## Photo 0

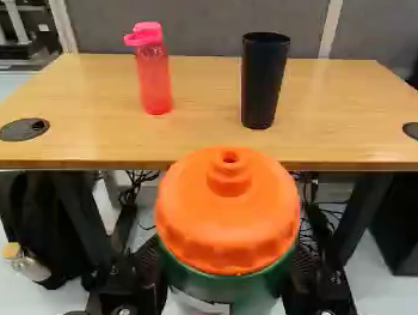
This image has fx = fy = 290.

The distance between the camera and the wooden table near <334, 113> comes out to 66.9 centimetres.
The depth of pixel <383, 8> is 94.3 centimetres.
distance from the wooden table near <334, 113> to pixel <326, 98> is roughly 8.1 centimetres
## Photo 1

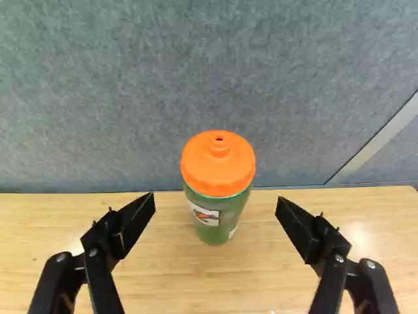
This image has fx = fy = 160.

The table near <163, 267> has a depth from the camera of 25.4 centimetres.
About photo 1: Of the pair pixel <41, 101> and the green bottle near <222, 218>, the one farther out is pixel <41, 101>.
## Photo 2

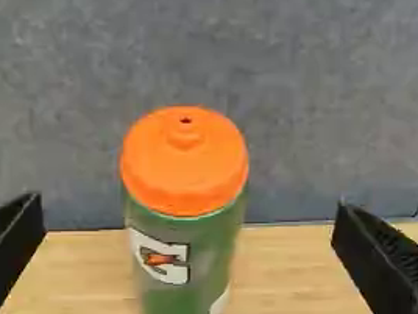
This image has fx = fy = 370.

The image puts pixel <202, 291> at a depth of 25.3 centimetres.
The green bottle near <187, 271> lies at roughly 22.5 centimetres from the camera.
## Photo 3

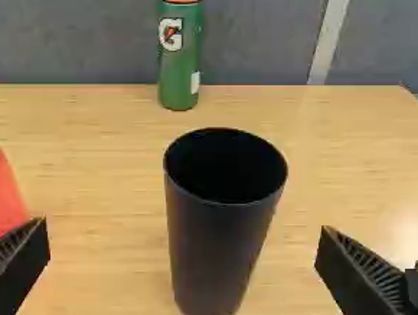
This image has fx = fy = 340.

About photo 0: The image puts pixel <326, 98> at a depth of 73.6 centimetres.
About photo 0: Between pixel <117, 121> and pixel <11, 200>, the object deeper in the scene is pixel <11, 200>.
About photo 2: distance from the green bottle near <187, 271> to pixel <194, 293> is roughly 3.4 centimetres
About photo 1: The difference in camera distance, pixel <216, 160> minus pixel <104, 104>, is -7.9 centimetres.
